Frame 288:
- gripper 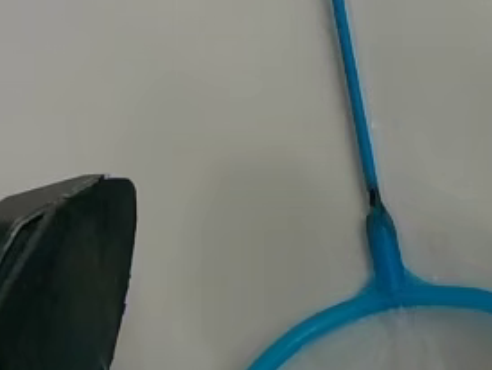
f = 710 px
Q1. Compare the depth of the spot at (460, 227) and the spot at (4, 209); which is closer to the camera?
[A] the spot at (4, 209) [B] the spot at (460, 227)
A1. [A]

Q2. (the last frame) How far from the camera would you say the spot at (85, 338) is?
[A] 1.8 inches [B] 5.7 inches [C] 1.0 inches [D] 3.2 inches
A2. [D]

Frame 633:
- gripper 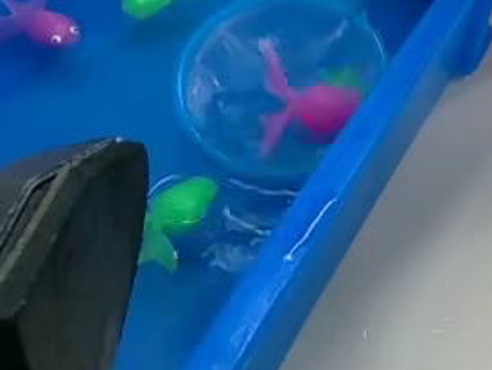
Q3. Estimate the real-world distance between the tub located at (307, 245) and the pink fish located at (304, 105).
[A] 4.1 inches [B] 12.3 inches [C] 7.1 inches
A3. [A]

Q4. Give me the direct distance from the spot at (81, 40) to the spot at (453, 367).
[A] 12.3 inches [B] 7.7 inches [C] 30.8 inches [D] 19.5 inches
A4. [B]

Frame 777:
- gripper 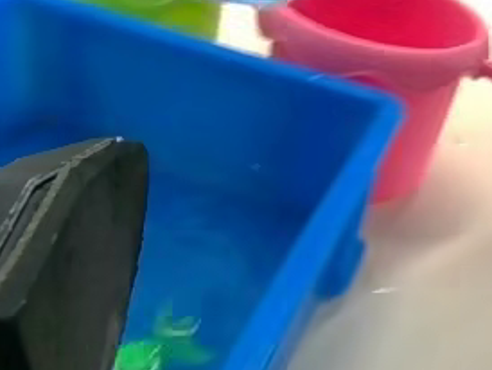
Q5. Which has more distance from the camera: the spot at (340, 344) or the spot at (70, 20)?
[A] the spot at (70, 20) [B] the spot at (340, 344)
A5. [A]

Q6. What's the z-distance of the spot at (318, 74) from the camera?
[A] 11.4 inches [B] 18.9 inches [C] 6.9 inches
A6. [A]

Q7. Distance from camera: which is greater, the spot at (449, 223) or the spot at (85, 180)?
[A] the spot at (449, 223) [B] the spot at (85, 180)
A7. [A]

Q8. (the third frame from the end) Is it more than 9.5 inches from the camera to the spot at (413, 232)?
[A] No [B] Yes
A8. [A]

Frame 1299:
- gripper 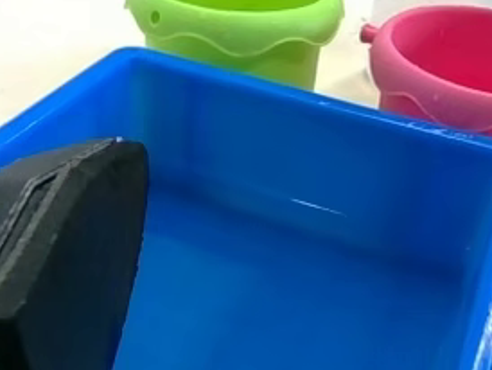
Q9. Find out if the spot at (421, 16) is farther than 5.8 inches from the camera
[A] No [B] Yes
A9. [B]

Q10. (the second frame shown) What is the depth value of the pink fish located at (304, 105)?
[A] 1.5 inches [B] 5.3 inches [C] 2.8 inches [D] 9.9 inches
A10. [D]

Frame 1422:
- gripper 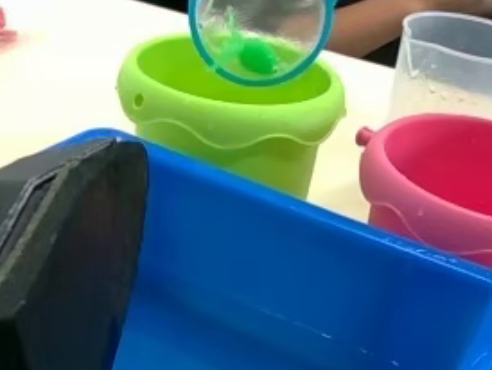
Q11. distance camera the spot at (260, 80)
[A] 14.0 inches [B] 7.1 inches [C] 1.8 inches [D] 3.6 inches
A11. [A]

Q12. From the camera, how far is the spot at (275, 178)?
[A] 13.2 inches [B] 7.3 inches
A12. [A]

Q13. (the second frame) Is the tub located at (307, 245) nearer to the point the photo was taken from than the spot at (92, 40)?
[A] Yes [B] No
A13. [A]

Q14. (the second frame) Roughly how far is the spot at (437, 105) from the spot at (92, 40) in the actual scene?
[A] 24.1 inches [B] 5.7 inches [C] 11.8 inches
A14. [B]

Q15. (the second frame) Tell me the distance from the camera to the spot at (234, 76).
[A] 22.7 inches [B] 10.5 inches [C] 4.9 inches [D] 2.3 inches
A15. [B]

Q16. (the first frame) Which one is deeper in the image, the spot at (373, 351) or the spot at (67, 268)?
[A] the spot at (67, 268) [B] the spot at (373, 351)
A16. [B]

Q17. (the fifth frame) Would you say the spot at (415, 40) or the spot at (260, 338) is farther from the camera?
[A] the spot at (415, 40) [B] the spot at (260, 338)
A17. [A]

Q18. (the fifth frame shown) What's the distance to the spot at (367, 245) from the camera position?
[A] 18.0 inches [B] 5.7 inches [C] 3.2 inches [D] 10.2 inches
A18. [D]

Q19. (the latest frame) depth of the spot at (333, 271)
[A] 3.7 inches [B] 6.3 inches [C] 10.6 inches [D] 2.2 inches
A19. [C]

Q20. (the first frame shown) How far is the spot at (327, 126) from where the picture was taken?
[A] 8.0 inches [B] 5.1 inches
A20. [B]

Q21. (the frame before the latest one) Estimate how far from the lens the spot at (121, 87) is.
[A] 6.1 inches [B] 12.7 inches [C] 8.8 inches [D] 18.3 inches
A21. [B]

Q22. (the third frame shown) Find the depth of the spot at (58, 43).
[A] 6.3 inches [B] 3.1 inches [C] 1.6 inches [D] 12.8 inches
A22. [D]

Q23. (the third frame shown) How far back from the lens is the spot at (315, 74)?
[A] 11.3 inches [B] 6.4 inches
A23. [A]

